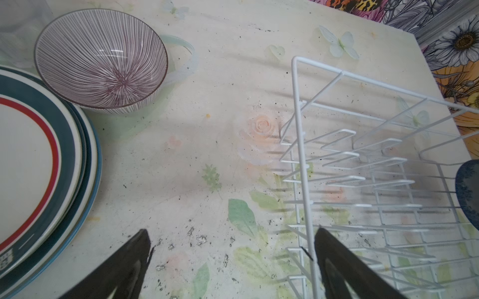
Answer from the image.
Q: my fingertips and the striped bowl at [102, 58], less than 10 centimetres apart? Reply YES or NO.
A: NO
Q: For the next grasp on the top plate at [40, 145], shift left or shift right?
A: Left, I think.
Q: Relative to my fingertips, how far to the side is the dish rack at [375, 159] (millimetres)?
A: Estimate: 272 millimetres to the right.
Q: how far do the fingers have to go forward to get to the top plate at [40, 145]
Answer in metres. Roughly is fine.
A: Estimated 0.08 metres.
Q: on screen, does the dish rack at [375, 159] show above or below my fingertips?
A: In the 2D image, the dish rack at [375, 159] is above the fingertips.
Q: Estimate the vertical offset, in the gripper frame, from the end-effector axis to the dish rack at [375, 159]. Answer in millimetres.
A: Move 79 millimetres down.
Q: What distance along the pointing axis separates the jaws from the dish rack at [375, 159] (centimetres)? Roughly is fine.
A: Approximately 21 centimetres.
